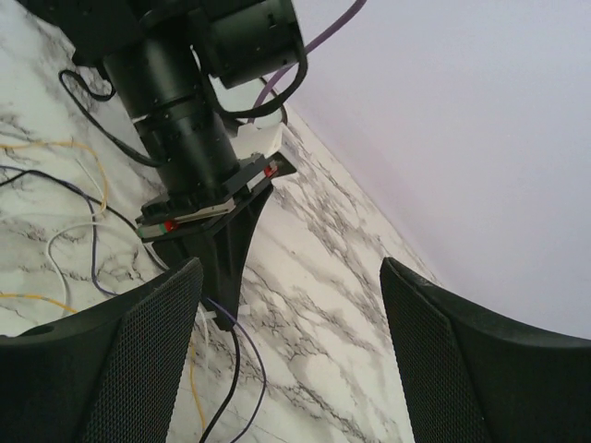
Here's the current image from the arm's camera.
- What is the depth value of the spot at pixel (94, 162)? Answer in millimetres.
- approximately 330 millimetres
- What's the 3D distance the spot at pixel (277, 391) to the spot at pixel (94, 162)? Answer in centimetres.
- approximately 26.1 centimetres
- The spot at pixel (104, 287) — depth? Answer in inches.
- approximately 10.5 inches
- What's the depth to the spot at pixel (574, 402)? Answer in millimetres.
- approximately 51 millimetres
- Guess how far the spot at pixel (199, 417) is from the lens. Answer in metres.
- approximately 0.254 metres
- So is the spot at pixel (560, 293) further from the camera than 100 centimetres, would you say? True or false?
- false
